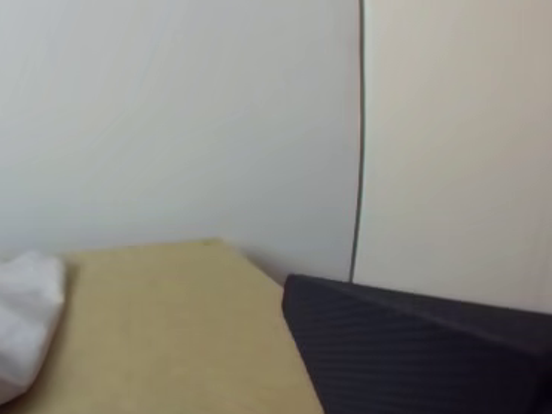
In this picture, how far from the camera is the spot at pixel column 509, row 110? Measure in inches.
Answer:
about 35.3 in
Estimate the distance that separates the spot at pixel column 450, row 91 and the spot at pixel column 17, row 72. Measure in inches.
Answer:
about 25.5 in
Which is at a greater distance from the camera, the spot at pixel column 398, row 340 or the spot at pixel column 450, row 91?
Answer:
the spot at pixel column 450, row 91
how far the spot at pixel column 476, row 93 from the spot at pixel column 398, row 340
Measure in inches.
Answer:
about 33.5 in
